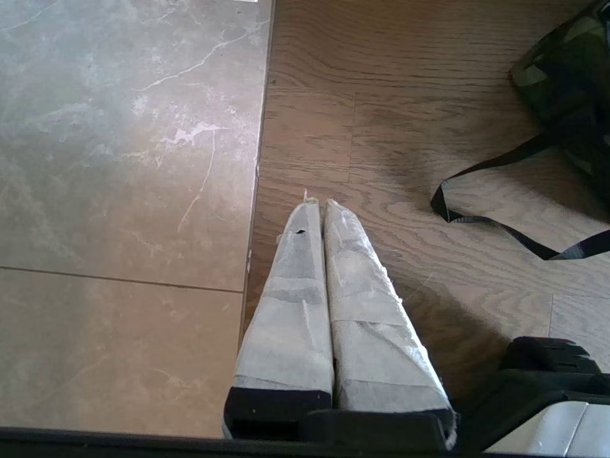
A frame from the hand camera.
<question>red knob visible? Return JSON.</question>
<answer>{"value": false}</answer>
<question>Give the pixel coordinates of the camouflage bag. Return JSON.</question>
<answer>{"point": [585, 120]}</answer>
